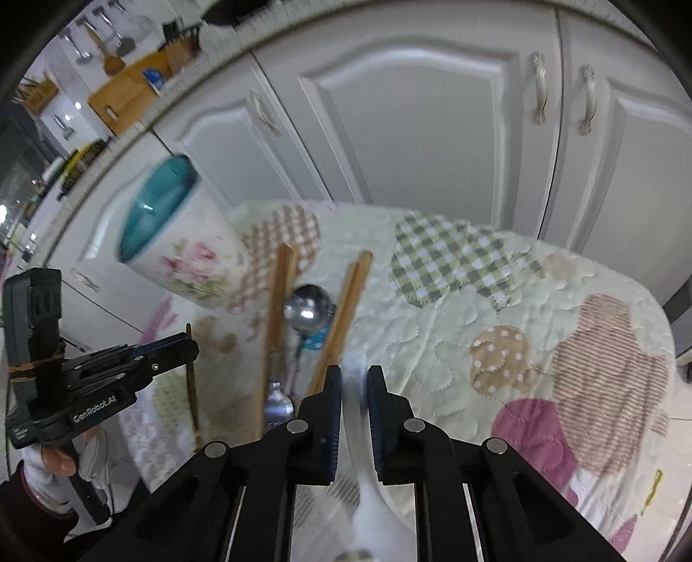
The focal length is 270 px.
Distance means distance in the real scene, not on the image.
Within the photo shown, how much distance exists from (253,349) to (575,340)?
25.7 centimetres

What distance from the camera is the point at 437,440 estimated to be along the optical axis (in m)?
0.070

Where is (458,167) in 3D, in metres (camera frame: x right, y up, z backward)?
(0.179, 0.227, -0.364)

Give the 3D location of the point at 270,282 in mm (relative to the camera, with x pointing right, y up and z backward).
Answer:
(-77, 25, -254)

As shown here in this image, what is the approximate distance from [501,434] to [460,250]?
140mm

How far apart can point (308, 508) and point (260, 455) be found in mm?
124

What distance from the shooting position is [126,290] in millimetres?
545

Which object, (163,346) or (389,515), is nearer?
(389,515)

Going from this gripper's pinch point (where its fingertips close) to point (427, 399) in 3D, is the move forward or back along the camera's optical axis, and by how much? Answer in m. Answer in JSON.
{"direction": "forward", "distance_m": 0.029}

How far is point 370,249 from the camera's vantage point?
0.230 metres

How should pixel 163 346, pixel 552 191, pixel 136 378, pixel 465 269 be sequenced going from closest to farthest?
pixel 136 378
pixel 163 346
pixel 465 269
pixel 552 191

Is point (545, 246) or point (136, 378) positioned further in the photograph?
point (545, 246)

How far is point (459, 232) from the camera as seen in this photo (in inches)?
8.07

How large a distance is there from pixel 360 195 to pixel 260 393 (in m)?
0.449

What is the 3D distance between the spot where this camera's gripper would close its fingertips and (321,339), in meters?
0.079

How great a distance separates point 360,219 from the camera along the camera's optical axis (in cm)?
25.1

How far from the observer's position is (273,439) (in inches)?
2.84

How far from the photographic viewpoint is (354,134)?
0.384m

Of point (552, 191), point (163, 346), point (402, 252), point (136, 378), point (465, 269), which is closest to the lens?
point (136, 378)

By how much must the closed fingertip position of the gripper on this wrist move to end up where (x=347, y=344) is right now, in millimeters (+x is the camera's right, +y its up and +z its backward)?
(-2, 9, -66)

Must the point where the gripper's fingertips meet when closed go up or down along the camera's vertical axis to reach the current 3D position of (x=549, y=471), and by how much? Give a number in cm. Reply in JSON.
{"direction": "down", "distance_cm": 6.5}

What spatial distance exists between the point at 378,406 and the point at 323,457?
1.10 inches

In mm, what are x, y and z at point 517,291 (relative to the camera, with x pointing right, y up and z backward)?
(123, 12, -166)

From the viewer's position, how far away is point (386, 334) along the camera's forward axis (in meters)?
0.189

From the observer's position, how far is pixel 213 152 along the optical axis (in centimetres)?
51.8

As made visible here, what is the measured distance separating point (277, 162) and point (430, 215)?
0.428m

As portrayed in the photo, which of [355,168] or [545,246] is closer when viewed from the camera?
[545,246]
